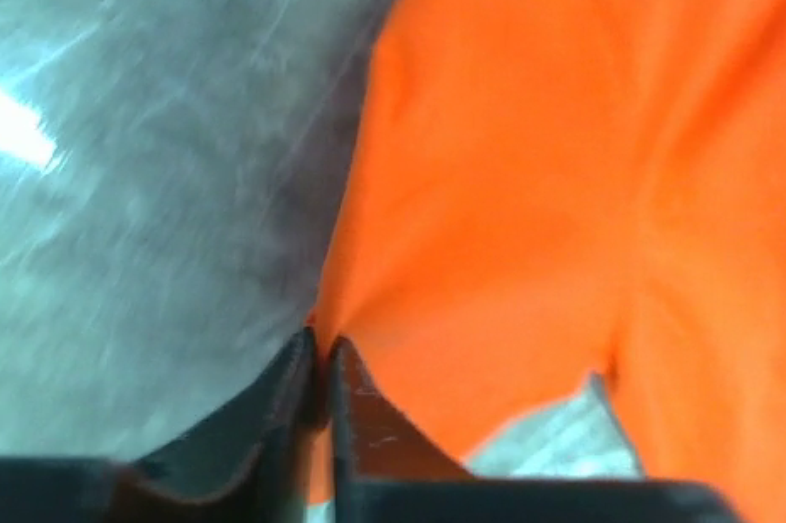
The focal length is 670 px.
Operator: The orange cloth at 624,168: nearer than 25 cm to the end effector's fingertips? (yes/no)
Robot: Yes
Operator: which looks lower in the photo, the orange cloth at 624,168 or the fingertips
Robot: The fingertips
